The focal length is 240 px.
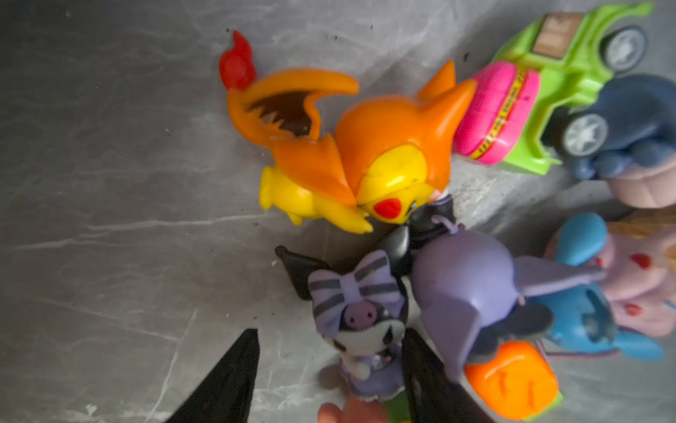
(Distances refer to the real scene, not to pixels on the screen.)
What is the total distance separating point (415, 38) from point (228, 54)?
7.0cm

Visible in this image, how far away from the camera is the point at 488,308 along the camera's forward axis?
2.95 inches

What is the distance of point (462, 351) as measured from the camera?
64mm

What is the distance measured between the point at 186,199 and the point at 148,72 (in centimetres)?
5.0

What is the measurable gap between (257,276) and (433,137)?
0.307 ft

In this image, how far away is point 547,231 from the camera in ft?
0.349

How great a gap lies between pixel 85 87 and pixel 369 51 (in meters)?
0.117

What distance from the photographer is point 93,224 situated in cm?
10.9

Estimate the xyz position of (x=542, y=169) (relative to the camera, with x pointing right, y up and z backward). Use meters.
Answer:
(0.071, 0.012, -0.079)

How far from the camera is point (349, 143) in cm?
6.6

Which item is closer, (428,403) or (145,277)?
(428,403)

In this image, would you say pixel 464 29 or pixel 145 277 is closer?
pixel 464 29

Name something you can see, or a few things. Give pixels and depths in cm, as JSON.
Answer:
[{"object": "bow-headed black-purple figurine", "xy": [360, 322], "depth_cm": 7.8}, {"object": "orange dragon", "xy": [365, 146], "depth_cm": 6.4}]

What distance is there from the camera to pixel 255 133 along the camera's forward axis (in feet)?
0.265

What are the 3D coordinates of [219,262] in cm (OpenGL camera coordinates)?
(-5.3, -2.4, -11.2)

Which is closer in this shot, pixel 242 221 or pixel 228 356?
pixel 228 356

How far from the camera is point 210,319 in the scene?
0.119m

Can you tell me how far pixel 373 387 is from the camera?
3.65 inches
